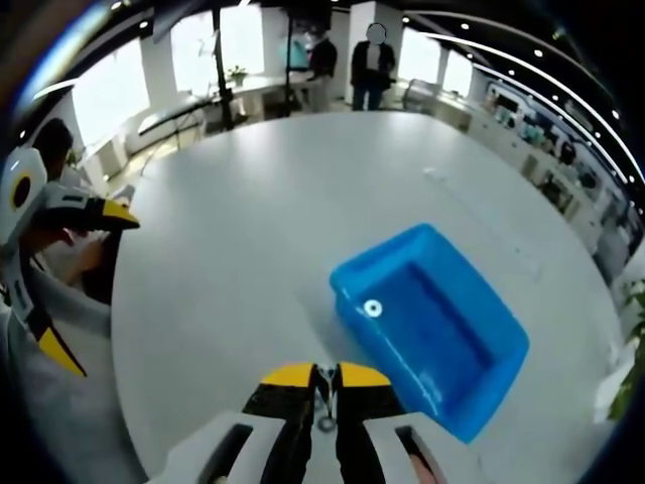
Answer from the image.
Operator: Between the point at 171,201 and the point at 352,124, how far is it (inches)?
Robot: roughly 20.1 inches
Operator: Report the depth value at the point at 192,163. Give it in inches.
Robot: roughly 15.1 inches
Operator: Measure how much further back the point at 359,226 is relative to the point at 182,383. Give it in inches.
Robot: roughly 5.1 inches
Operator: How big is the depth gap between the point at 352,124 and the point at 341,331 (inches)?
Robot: roughly 13.7 inches
